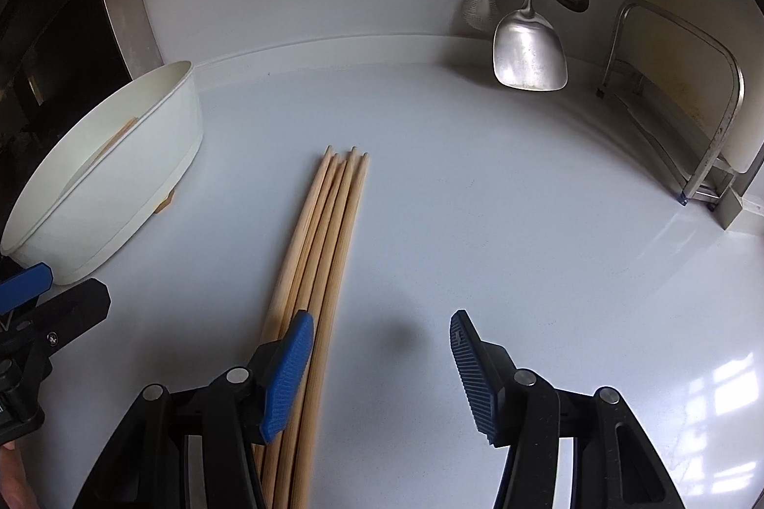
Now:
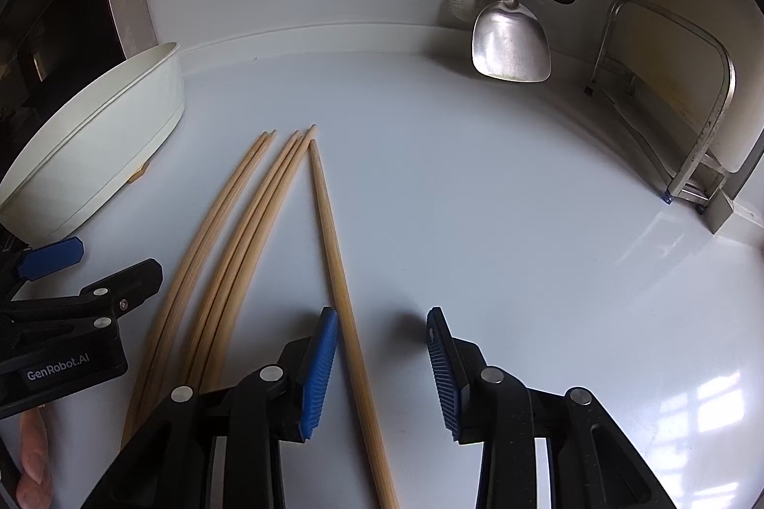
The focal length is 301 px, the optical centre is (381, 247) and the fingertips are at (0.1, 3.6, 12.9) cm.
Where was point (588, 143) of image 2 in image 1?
[608, 151]
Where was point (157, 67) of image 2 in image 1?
[176, 91]
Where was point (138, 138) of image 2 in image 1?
[162, 168]
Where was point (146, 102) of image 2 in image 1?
[169, 130]
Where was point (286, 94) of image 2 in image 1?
[313, 112]
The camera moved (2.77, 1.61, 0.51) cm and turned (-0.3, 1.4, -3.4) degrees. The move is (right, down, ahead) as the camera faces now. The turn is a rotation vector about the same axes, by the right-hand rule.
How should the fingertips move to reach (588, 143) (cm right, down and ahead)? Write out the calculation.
In image 1: (608, 151)
Lens distortion: too large to triangulate
Depth ~ 22.1 cm
Right of the camera ~ 19.5 cm
Down from the camera ~ -9.8 cm
From the fingertips = (right, down, depth) - fingertips = (19.5, -9.8, 22.1) - (0.1, 3.6, 12.9) = (19.4, -13.4, 9.2) cm
Would closing now pinch that exact spot? no
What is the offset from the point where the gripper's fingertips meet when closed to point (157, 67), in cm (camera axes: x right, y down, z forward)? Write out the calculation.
In image 1: (176, 91)
Lens distortion: too large to triangulate
Depth ~ 16.2 cm
Right of the camera ~ -18.5 cm
Down from the camera ~ -14.9 cm
From the fingertips = (right, down, depth) - fingertips = (-18.5, -14.9, 16.2) - (0.1, 3.6, 12.9) = (-18.6, -18.5, 3.3) cm
Would closing now pinch that exact spot? no
